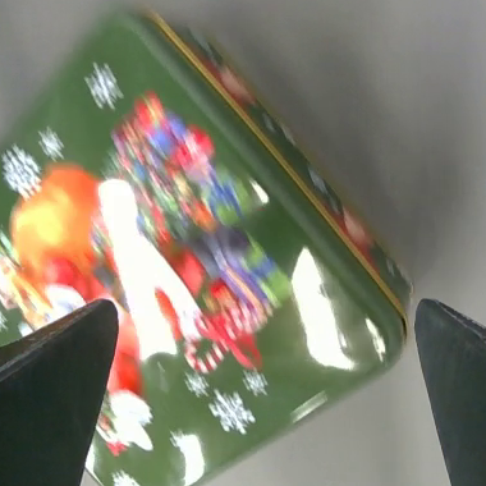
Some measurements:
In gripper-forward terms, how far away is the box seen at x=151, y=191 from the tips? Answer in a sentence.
The gripper's remaining advance to be level with the box seen at x=151, y=191 is 2.2in.

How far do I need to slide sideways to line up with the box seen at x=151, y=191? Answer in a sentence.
The lateral shift required before the jaws line up with the box seen at x=151, y=191 is 1.7in left.

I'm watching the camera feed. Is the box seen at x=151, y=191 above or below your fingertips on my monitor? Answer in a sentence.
In the photo, the box seen at x=151, y=191 is above the fingertips.

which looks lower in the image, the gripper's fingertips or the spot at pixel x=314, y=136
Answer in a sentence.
In the image, the gripper's fingertips appear lower than the spot at pixel x=314, y=136.

